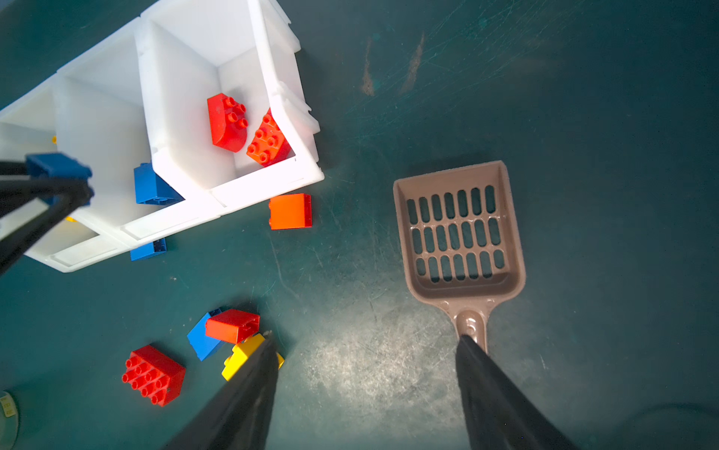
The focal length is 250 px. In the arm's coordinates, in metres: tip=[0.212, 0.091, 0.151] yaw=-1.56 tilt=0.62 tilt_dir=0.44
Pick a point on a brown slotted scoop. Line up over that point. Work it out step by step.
Brown slotted scoop: pixel (463, 258)
Going straight down, the gripper lands at: (402, 281)
Gap right in the image ≈ 0.052 m
Gap up in the image ≈ 0.020 m
Image right, in the arm's axes = (cos(yaw), sin(yaw)) = (cos(-1.56), sin(-1.56)) = (0.011, -1.000)
Image up, in the arm's axes = (-sin(yaw), cos(yaw)) = (1.000, 0.011)
Move = gap right · image right + gap up · image up = 0.052 · (0.011, -1.000) + 0.020 · (1.000, 0.011) = (0.021, -0.052) m
Target = tip + move = (0.212, 0.091) + (0.021, -0.052) = (0.233, 0.039) m
Length of the move = √(0.021² + (-0.052)²) = 0.056 m
Lined up to begin with (within 0.02 m)? 0.056 ≥ 0.02, so no
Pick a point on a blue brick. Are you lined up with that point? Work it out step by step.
Blue brick: pixel (153, 191)
Going straight down, the gripper lands at: (402, 281)
Gap right in the image ≈ -0.264 m
Gap up in the image ≈ 0.085 m
Image right, in the arm's axes = (cos(yaw), sin(yaw)) = (cos(-1.56), sin(-1.56)) = (0.011, -1.000)
Image up, in the arm's axes = (-sin(yaw), cos(yaw)) = (1.000, 0.011)
Move = gap right · image right + gap up · image up = -0.264 · (0.011, -1.000) + 0.085 · (1.000, 0.011) = (0.082, 0.265) m
Target = tip + move = (0.212, 0.091) + (0.082, 0.265) = (0.294, 0.356) m
Length of the move = √(0.082² + 0.265²) = 0.277 m
Lined up (within 0.02 m)? 0.277 ≥ 0.02, so no
